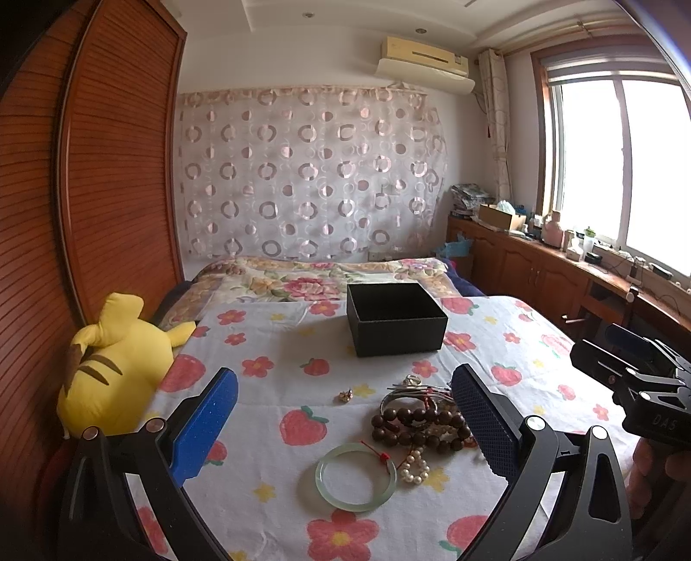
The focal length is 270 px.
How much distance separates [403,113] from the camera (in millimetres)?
1818

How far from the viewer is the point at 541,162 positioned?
145.1cm

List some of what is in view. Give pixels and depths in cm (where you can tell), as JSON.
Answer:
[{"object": "black square box", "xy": [396, 319]}, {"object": "bed sheet", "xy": [268, 414], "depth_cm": 25.7}, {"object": "yellow plush toy", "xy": [113, 367]}, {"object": "smooth pale-green bangle", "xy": [355, 477]}, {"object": "slatted wardrobe", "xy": [117, 173]}, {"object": "short pearl strand", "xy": [416, 468]}]

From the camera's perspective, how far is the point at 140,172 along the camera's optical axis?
2.408 ft

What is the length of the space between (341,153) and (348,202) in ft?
1.369

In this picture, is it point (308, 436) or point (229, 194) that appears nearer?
point (308, 436)

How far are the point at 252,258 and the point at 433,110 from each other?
6.422 feet

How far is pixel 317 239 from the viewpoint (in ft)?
7.155

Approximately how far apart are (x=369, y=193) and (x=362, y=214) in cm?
19.0

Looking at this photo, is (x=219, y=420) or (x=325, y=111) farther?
(x=325, y=111)

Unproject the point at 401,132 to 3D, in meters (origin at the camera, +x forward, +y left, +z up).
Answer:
(1.887, -0.470, 1.346)

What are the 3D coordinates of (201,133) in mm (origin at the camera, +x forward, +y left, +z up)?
(1627, 1164, 1299)

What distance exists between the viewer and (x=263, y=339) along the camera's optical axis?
387 mm

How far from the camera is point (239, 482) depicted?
177mm

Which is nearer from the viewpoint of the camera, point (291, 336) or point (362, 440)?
point (362, 440)

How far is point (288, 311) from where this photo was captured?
0.468 meters

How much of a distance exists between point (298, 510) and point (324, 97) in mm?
2324

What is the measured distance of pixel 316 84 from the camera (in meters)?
1.643
